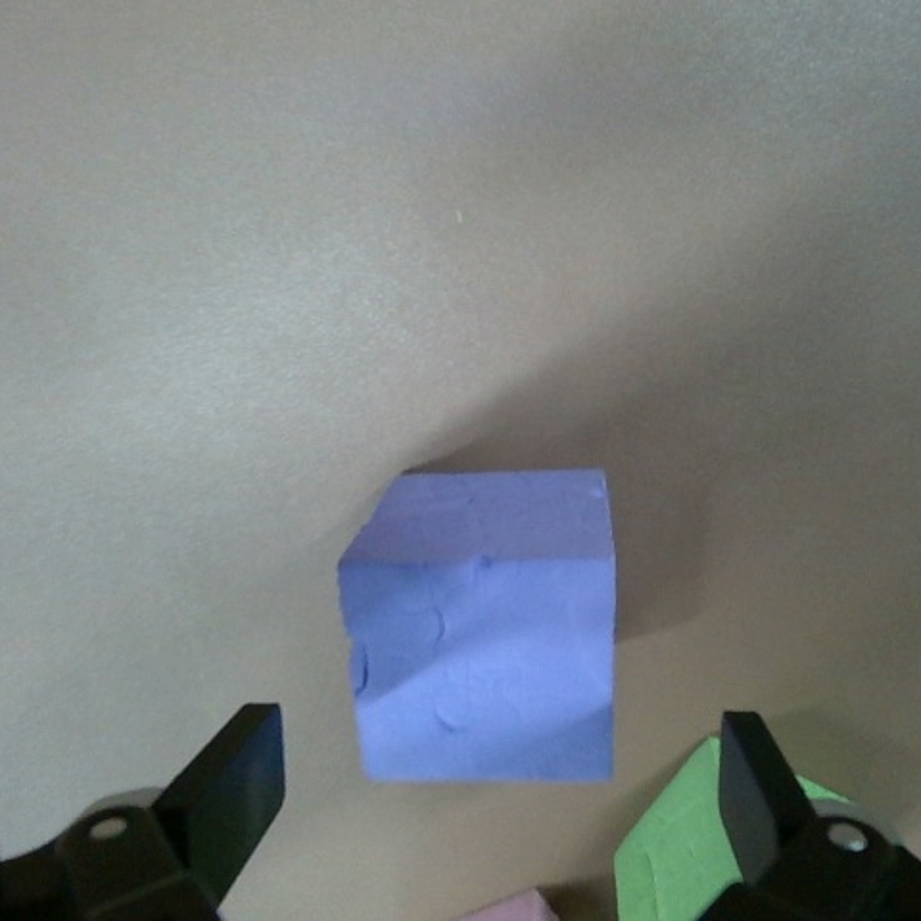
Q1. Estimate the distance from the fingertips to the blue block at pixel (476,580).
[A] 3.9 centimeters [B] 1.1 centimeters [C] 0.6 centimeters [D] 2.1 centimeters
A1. [A]

